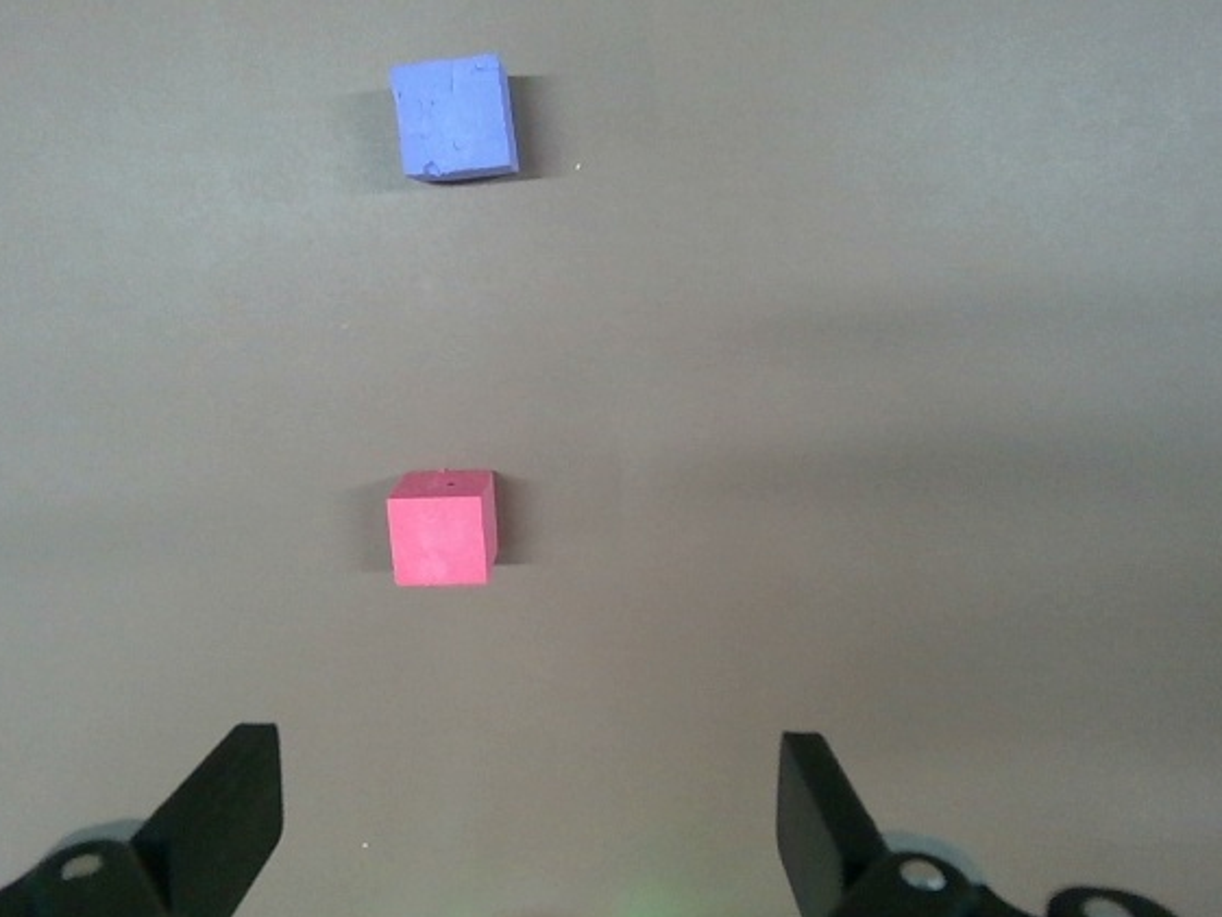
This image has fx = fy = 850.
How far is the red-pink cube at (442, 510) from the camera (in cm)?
56.9
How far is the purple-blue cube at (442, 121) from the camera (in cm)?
47.5
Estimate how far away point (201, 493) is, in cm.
58.9
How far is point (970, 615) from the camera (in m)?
0.605
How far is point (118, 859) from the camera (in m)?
0.107
